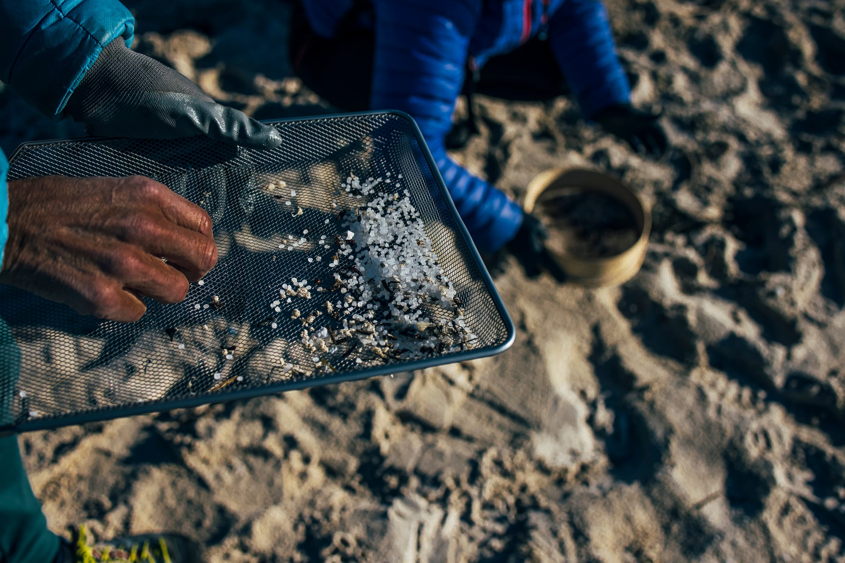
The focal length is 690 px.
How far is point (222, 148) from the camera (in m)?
0.505
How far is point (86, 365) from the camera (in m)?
0.440
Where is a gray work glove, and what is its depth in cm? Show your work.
Location: (156, 103)
Endpoints: (80, 83), (280, 137)
Apparent size = √((280 − 80)² + (137 − 83)²) = 207 px
True size ≈ 14.5 cm
Distance = focal length × true size ÷ apparent size = 690 × 14.5 ÷ 207 = 48.3 cm
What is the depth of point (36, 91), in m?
0.476
